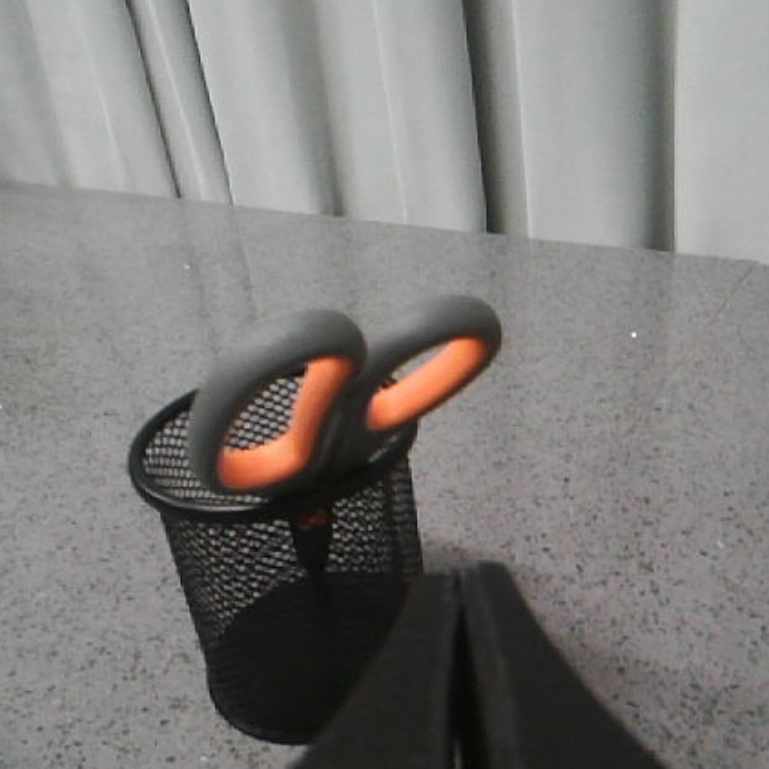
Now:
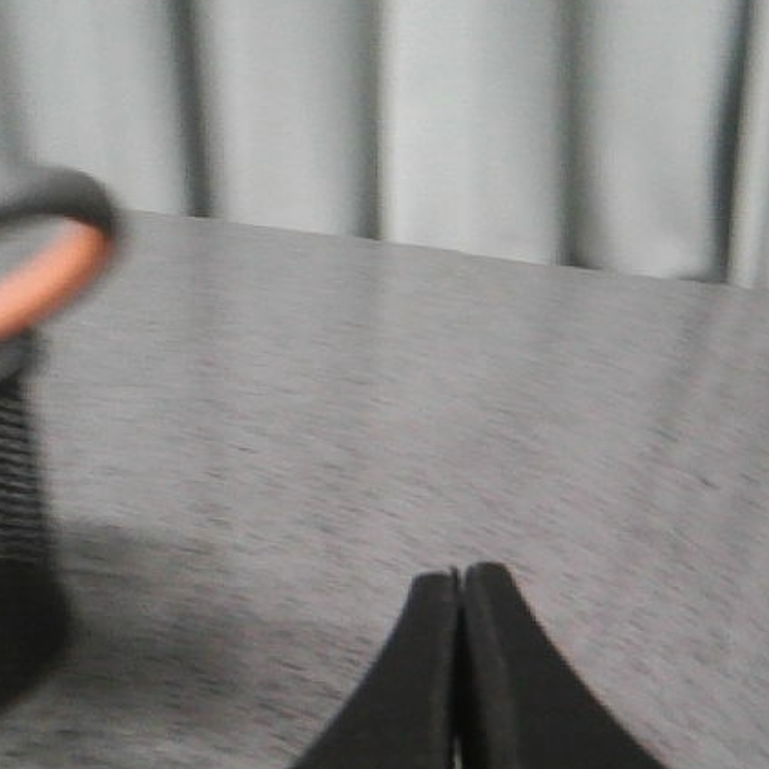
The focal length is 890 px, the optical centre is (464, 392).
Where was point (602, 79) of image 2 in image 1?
out of view
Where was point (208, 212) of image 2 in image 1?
[501, 227]
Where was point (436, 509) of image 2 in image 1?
[750, 550]
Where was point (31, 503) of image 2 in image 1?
[416, 549]
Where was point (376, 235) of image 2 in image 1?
[667, 247]
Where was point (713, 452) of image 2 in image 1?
out of view
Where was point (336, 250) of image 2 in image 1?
[629, 265]
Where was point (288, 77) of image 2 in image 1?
[583, 98]
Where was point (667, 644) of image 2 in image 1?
out of view
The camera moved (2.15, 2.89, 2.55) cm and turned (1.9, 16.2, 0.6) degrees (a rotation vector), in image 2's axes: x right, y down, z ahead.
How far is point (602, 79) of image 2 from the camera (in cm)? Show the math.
Match in image 1: out of view, so can't triangulate
Estimated depth ≈ 59.7 cm
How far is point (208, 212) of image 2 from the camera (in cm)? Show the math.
Match in image 1: (501, 227)
Lens distortion: small
Corrected for the turn = (501, 227) rotated by (-1.9, -16.2, -0.6) degrees = (244, 254)
Parallax in y = 254 - 212 = 42 px
Pixels from centre = 254 - 392 = -138 px
Depth = (focal length * move down - pixels from centre * move ahead) / parallax = (890 * 2.89 - (-138) * 2.55) / 42 = (2572.1 - (-351.9)) / 42 = 2924 / 42 = 69.6 cm
